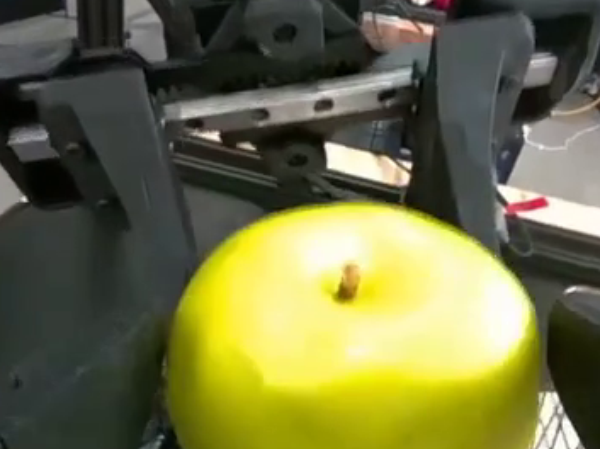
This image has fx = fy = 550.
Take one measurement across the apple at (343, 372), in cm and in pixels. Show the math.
Physical size ≈ 6.5 cm
Edge pixels: (165, 372), (539, 372)
Apparent size = 539 − 165 = 374 px
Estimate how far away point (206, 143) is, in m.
0.645
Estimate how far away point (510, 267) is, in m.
0.556
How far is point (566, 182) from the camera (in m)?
2.833
